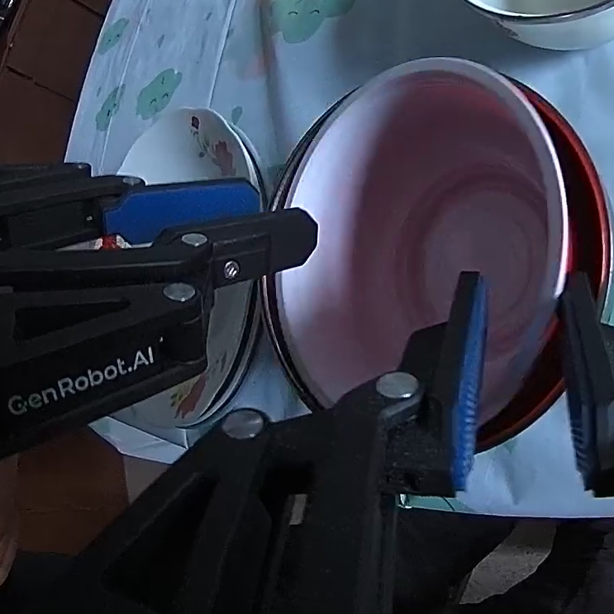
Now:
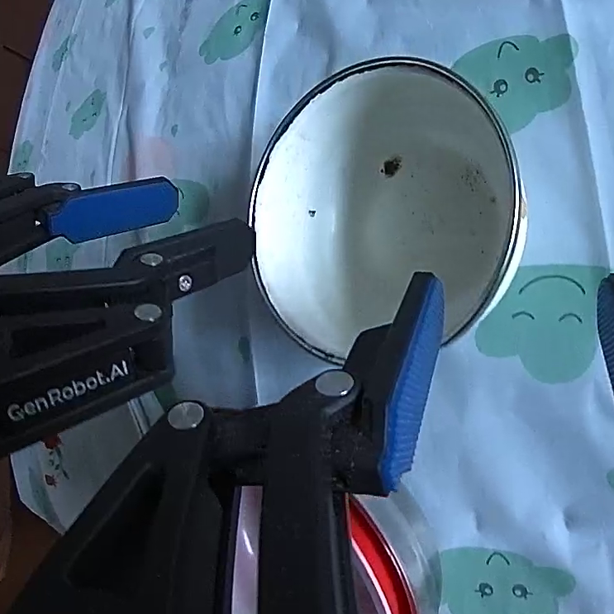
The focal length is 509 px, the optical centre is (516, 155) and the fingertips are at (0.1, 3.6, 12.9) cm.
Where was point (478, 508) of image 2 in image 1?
out of view
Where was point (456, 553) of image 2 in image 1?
[613, 278]
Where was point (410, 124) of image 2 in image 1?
out of view
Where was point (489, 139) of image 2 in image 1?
out of view
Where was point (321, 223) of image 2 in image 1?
out of view
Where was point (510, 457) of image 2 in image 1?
out of view
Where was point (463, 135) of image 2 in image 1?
out of view
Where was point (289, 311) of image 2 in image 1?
[477, 1]
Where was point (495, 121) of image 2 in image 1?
out of view
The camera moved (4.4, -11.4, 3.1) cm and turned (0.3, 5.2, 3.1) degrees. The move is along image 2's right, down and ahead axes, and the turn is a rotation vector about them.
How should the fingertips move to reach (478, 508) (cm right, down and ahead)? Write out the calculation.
Match in image 1: out of view, so can't triangulate
Depth ≈ 16.3 cm
Right of the camera ≈ -1.5 cm
Down from the camera ≈ 13.7 cm
From the fingertips = (right, down, depth) - fingertips = (-1.5, 13.7, 16.3) - (0.1, 3.6, 12.9) = (-1.6, 10.1, 3.4) cm
Is that point where the fingertips would close? no
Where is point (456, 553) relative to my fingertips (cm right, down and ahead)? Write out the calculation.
Match in image 1: (613, 278)
Lens distortion: too large to triangulate
Depth ≈ 15.9 cm
Right of the camera ≈ -2.4 cm
Down from the camera ≈ 16.1 cm
From the fingertips = (right, down, depth) - fingertips = (-2.4, 16.1, 15.9) - (0.1, 3.6, 12.9) = (-2.5, 12.5, 3.0) cm
Is that point where the fingertips would close? no
